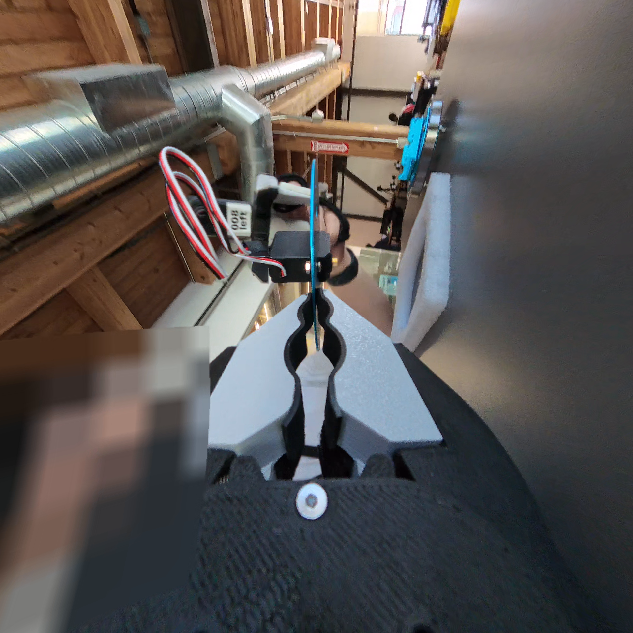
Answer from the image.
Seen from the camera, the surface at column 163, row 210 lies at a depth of 2.11 m.
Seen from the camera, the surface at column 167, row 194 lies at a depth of 0.18 m.
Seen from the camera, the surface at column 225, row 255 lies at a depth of 3.89 m.
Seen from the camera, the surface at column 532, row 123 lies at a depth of 0.10 m.
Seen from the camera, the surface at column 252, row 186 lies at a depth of 2.84 m.
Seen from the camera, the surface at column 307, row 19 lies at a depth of 4.91 m.
